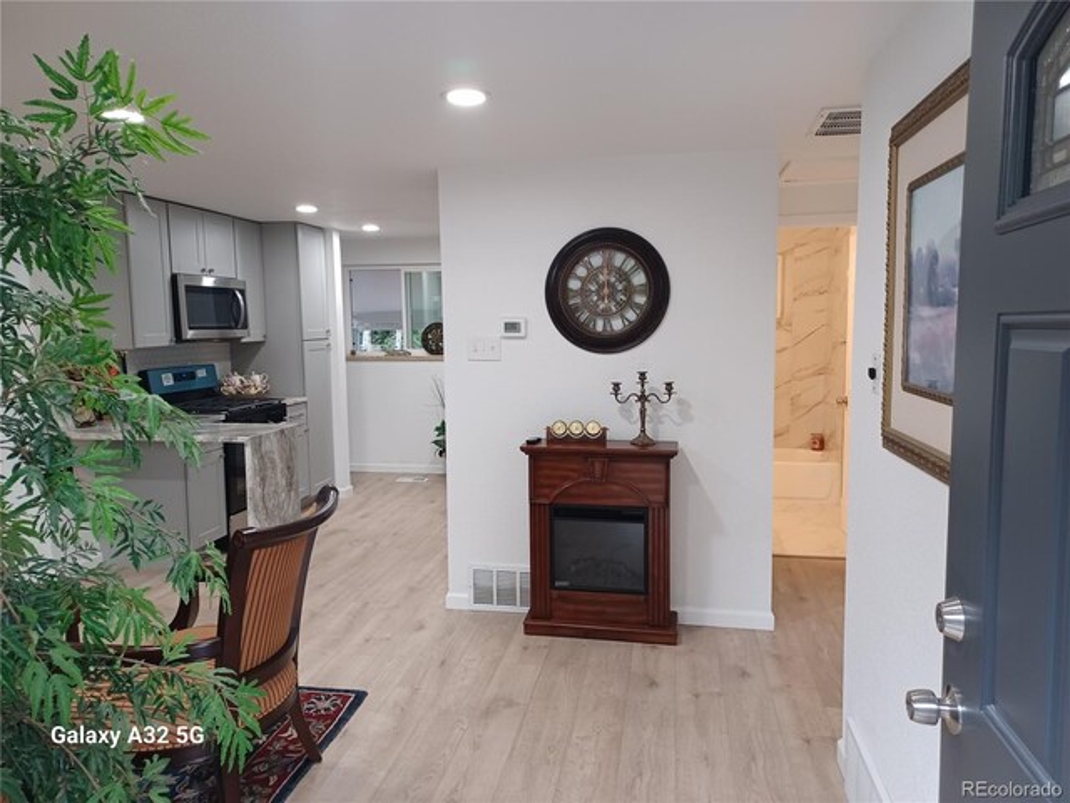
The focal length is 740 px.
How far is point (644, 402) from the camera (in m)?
3.508
